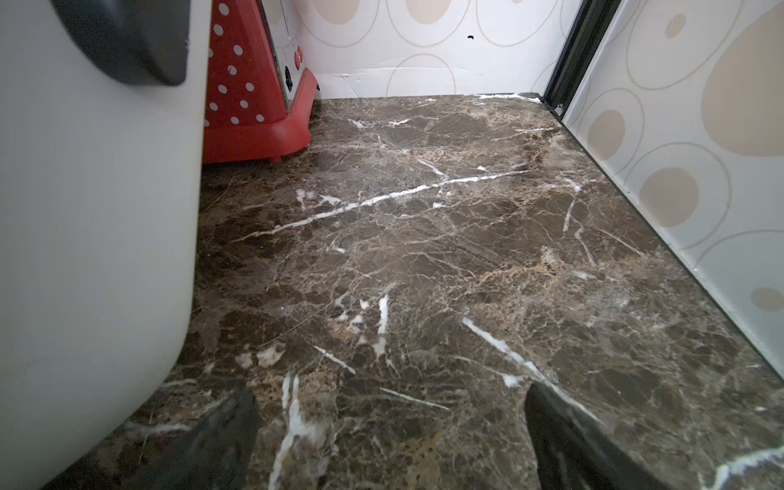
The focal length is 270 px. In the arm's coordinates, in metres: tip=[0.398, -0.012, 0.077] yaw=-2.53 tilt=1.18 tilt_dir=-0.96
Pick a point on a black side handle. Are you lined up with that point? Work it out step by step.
Black side handle: pixel (129, 34)
Going straight down, the gripper lands at: (391, 434)
Gap right in the image ≈ -0.064 m
Gap up in the image ≈ 0.052 m
Image right, in the arm's axes = (cos(yaw), sin(yaw)) = (cos(-2.53), sin(-2.53)) = (-0.819, -0.574)
Image up, in the arm's axes = (-sin(yaw), cos(yaw)) = (0.574, -0.819)
Move = gap right × image right + gap up × image up = -0.064 × (-0.819, -0.574) + 0.052 × (0.574, -0.819) = (0.082, -0.006) m
New position = tip + move = (0.398, -0.012) + (0.082, -0.006) = (0.480, -0.018) m
Distance to move = √(0.082² + (-0.006)²) = 0.082 m
Lined up (within 0.02 m)? 0.082 ≥ 0.02, so no
